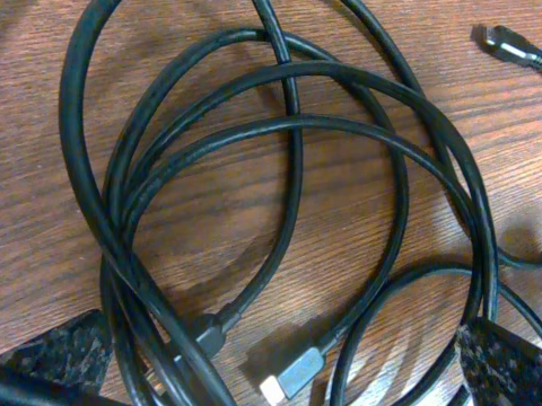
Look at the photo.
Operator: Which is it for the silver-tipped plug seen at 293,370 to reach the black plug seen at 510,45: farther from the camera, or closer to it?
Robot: farther
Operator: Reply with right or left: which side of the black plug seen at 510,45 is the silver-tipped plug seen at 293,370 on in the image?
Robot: left
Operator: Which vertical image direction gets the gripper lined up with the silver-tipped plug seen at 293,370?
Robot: down
